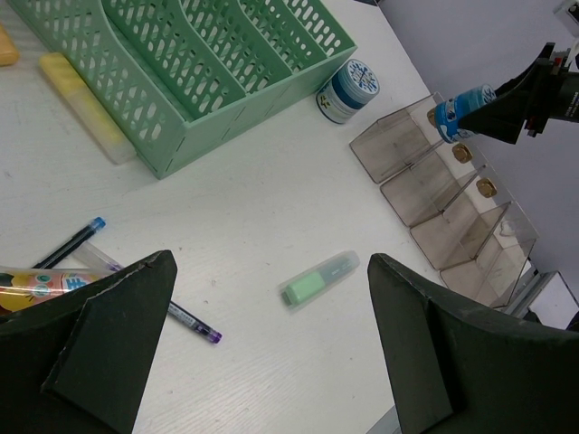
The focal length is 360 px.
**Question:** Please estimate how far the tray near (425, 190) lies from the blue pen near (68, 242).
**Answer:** 0.530 m

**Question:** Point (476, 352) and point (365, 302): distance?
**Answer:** 0.379 m

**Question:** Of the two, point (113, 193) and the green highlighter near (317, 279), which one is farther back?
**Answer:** the green highlighter near (317, 279)

